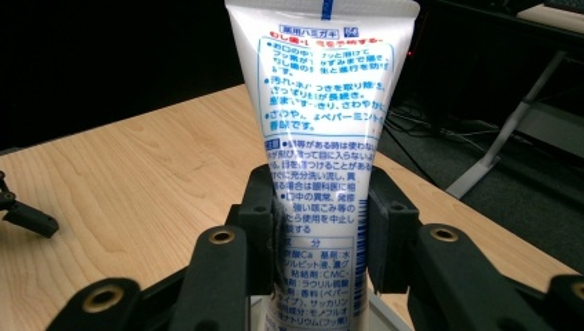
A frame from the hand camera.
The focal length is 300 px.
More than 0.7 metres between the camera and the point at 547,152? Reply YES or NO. YES
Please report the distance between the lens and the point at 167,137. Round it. 0.42 metres
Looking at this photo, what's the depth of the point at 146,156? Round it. 0.39 metres
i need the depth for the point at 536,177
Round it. 1.54 metres
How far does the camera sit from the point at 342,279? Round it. 0.08 metres
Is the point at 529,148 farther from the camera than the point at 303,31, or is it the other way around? The point at 529,148
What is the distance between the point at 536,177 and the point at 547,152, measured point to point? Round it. 0.28 metres
